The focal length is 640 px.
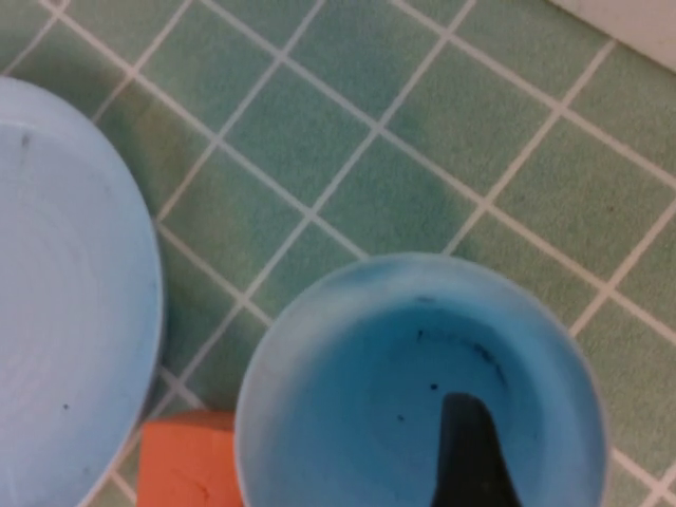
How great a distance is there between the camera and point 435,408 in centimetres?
20.7

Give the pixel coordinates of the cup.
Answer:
(349,380)
